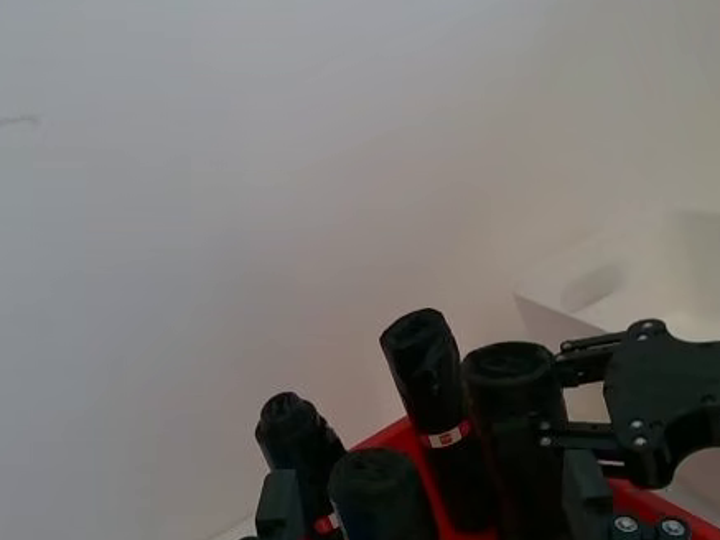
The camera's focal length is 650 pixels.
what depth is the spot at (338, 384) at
56.5 cm

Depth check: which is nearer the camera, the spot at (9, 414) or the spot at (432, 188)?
the spot at (9, 414)

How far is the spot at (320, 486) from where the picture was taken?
36.6 cm

